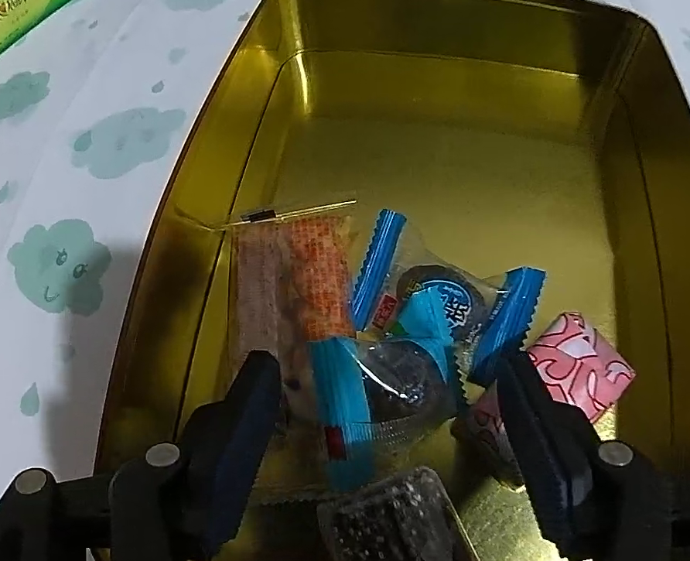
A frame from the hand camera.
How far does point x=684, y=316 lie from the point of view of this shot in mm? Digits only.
137
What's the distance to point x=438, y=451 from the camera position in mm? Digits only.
147
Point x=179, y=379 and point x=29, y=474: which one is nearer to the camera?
point x=29, y=474
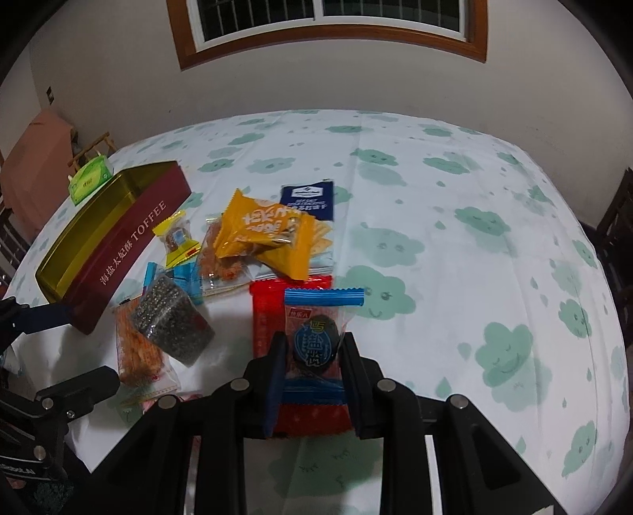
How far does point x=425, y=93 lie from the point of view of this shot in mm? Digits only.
785
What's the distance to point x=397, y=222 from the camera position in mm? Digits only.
217
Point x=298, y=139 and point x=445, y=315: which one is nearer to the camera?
point x=445, y=315
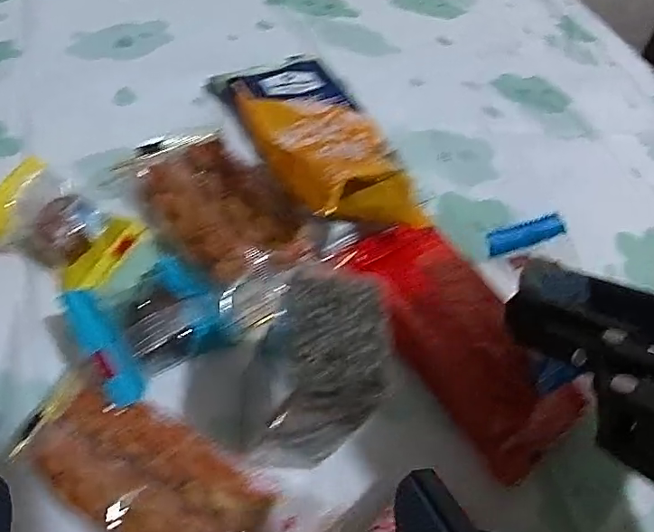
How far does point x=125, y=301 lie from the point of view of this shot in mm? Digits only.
173
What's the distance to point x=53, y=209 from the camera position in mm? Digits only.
188
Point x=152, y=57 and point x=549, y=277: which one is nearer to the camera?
point x=549, y=277
